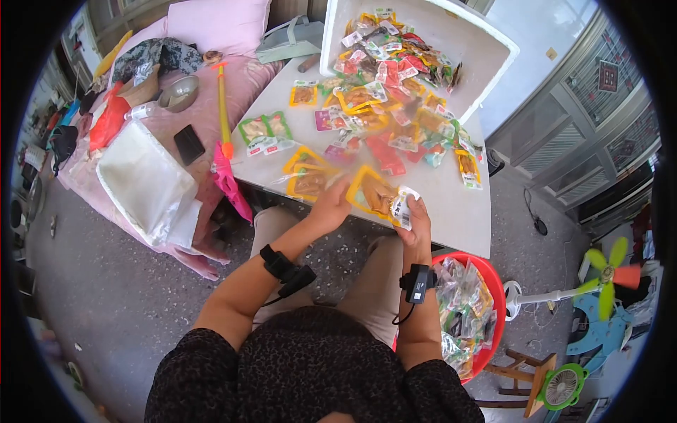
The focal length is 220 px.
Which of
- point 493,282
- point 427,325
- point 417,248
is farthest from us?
point 493,282

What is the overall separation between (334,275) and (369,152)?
55.3cm

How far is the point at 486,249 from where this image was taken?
516 millimetres

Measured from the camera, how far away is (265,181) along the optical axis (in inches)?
18.82

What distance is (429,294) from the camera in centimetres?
35.8

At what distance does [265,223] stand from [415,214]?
0.324 m

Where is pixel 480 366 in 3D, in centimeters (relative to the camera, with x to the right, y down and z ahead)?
(67.1, 73.2, 65.6)

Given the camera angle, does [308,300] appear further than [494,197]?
No

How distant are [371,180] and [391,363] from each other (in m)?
0.312

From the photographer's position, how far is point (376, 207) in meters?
0.388

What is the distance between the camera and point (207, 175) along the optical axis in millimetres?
543

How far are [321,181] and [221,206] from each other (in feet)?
1.463

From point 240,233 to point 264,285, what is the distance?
2.122ft

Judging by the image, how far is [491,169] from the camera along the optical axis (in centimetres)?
104.4

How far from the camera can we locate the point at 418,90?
0.632m

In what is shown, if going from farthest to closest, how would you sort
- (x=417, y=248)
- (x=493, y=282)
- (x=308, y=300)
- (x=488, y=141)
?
(x=488, y=141)
(x=493, y=282)
(x=308, y=300)
(x=417, y=248)

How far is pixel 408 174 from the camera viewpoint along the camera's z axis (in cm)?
53.8

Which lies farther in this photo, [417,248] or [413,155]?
[413,155]

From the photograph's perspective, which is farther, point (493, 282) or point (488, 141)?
point (488, 141)

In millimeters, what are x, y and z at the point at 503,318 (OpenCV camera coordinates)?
(823, 536, 748)

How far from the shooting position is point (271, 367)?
0.189 metres

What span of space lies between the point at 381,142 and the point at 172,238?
2.043ft

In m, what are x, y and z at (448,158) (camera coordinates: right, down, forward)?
(0.328, -0.160, 0.579)
